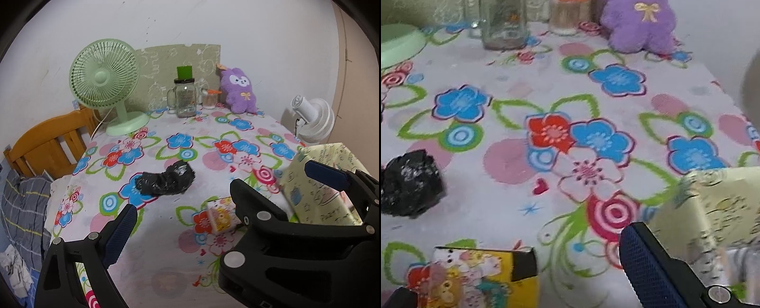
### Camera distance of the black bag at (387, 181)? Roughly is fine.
244 mm.

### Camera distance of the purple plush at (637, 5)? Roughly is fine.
488 mm.

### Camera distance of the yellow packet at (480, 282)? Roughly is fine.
196 mm.

